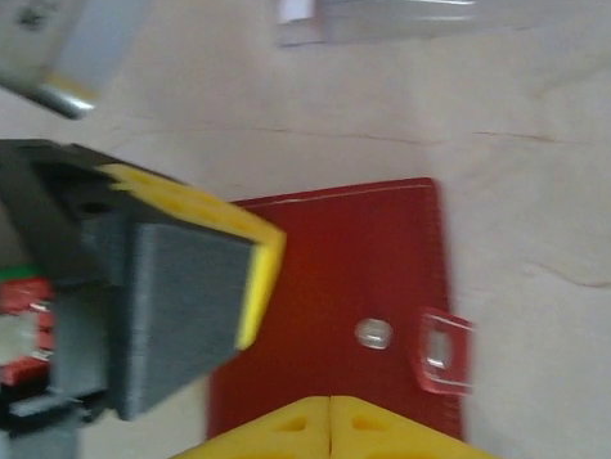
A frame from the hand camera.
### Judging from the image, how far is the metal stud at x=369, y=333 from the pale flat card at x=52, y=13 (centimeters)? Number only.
12.8

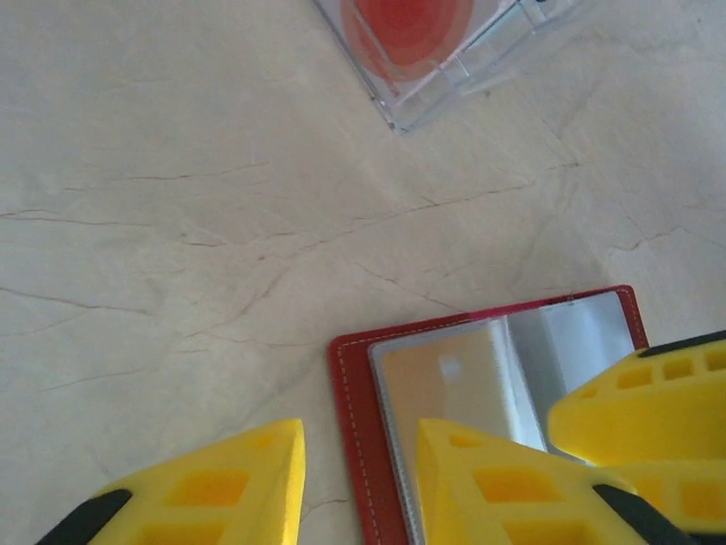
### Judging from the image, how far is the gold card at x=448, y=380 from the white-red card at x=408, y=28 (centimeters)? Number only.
13.0

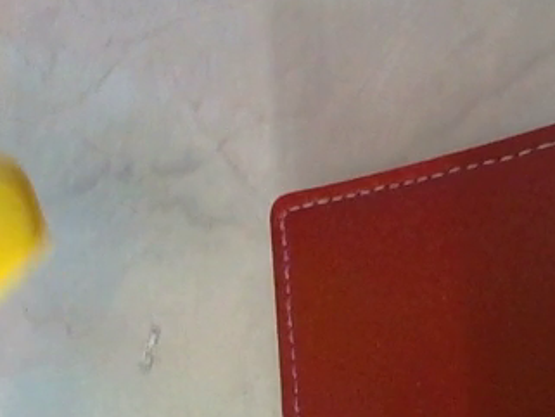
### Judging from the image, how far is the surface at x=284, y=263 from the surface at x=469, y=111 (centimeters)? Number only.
4.6

